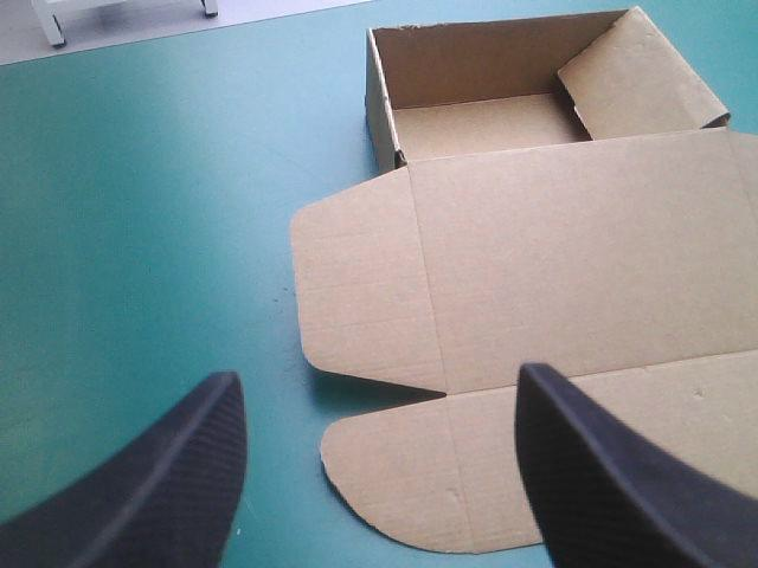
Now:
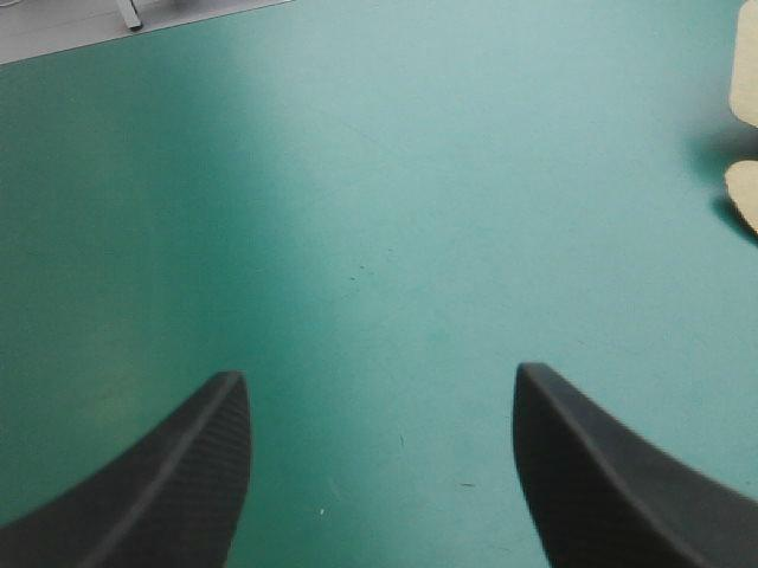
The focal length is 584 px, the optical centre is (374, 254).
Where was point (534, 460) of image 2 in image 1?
on the gripper
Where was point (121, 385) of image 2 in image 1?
[32, 412]
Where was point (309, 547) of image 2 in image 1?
out of view
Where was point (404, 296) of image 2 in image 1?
hidden
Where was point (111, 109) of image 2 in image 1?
[29, 130]
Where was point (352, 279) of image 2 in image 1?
[274, 301]
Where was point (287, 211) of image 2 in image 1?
[210, 234]
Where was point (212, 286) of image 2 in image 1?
[131, 310]
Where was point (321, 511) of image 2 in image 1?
[238, 531]
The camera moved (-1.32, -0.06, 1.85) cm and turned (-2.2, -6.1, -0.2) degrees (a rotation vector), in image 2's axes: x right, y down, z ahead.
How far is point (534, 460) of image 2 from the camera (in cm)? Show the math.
Same point in image 1: it moves with the camera, so can't triangulate
Estimated depth ≈ 10.6 cm
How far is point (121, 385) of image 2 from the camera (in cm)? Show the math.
Same point in image 1: (32, 412)
Lens distortion: small
Without the rotation = (32, 412) rotated by (2.2, 6.1, 0.2) degrees = (113, 379)
Disparity in x = 113 - 121 = -8 px, too small to triangulate
Estimated depth ≈ 43.1 cm
